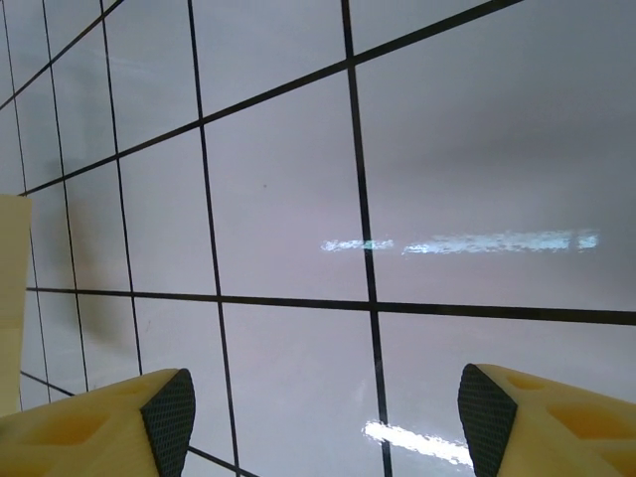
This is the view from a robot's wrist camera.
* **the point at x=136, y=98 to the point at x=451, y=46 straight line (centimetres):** 21.0
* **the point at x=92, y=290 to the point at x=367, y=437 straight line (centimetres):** 26.3
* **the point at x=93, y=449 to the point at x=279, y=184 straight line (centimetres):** 14.1
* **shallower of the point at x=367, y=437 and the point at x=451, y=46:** point at x=451, y=46
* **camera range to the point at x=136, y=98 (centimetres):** 25.9
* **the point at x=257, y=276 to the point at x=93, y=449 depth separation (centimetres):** 14.1
